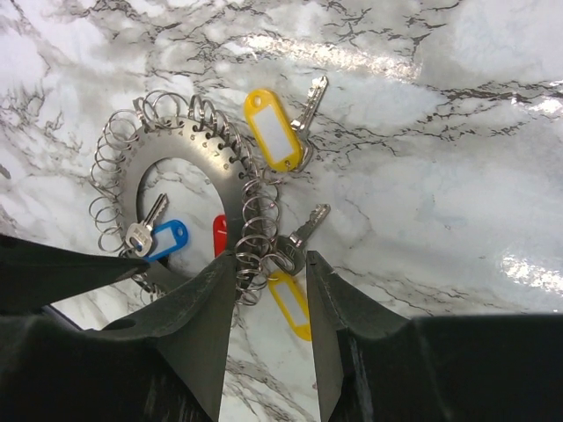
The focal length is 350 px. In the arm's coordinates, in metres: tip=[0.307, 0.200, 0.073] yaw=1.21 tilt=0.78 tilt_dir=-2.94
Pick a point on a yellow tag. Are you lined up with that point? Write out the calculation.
Yellow tag: at (278, 142)
Spot straight below the gripper: (321, 225)
Offset right in the picture ≈ -0.024 m
Offset up in the picture ≈ 0.047 m
Picture right, in the arm's axes = (cos(yaw), sin(yaw)) = (cos(1.21), sin(1.21)) = (0.353, 0.936)
Picture up, in the arm's axes = (-sin(yaw), cos(yaw)) = (-0.936, 0.353)
Move = offset right × picture right + offset up × picture up = -0.024 × (0.353, 0.936) + 0.047 × (-0.936, 0.353) = (-0.052, -0.006) m
New position = tip + move = (0.307, 0.200) + (-0.052, -0.006) = (0.255, 0.194) m
Length of the move = √((-0.052)² + (-0.006)²) = 0.052 m
Lined up (within 0.02 m)? 0.052 ≥ 0.02, so no
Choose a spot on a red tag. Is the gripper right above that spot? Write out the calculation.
Red tag: at (220, 224)
Spot straight below the gripper: (321, 225)
Offset right in the picture ≈ -0.070 m
Offset up in the picture ≈ -0.006 m
Picture right, in the arm's axes = (cos(yaw), sin(yaw)) = (cos(1.21), sin(1.21)) = (0.353, 0.936)
Picture up, in the arm's axes = (-sin(yaw), cos(yaw)) = (-0.936, 0.353)
Move = offset right × picture right + offset up × picture up = -0.070 × (0.353, 0.936) + (-0.006) × (-0.936, 0.353) = (-0.019, -0.068) m
New position = tip + move = (0.307, 0.200) + (-0.019, -0.068) = (0.288, 0.132) m
Length of the move = √((-0.019)² + (-0.068)²) = 0.071 m
Lined up (within 0.02 m)? 0.071 ≥ 0.02, so no
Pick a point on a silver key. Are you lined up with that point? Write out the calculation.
Silver key: at (290, 245)
Spot straight below the gripper: (321, 225)
Offset right in the picture ≈ -0.020 m
Offset up in the picture ≈ -0.015 m
Picture right, in the arm's axes = (cos(yaw), sin(yaw)) = (cos(1.21), sin(1.21)) = (0.353, 0.936)
Picture up, in the arm's axes = (-sin(yaw), cos(yaw)) = (-0.936, 0.353)
Move = offset right × picture right + offset up × picture up = -0.020 × (0.353, 0.936) + (-0.015) × (-0.936, 0.353) = (0.007, -0.024) m
New position = tip + move = (0.307, 0.200) + (0.007, -0.024) = (0.314, 0.176) m
Length of the move = √(0.007² + (-0.024)²) = 0.025 m
Lined up (within 0.02 m)? 0.025 ≥ 0.02, so no
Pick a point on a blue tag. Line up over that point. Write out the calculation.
Blue tag: at (171, 236)
Spot straight below the gripper: (321, 225)
Offset right in the picture ≈ -0.117 m
Offset up in the picture ≈ -0.022 m
Picture right, in the arm's axes = (cos(yaw), sin(yaw)) = (cos(1.21), sin(1.21)) = (0.353, 0.936)
Picture up, in the arm's axes = (-sin(yaw), cos(yaw)) = (-0.936, 0.353)
Move = offset right × picture right + offset up × picture up = -0.117 × (0.353, 0.936) + (-0.022) × (-0.936, 0.353) = (-0.021, -0.117) m
New position = tip + move = (0.307, 0.200) + (-0.021, -0.117) = (0.286, 0.083) m
Length of the move = √((-0.021)² + (-0.117)²) = 0.119 m
Lined up before the move (within 0.02 m)? 0.119 ≥ 0.02, so no
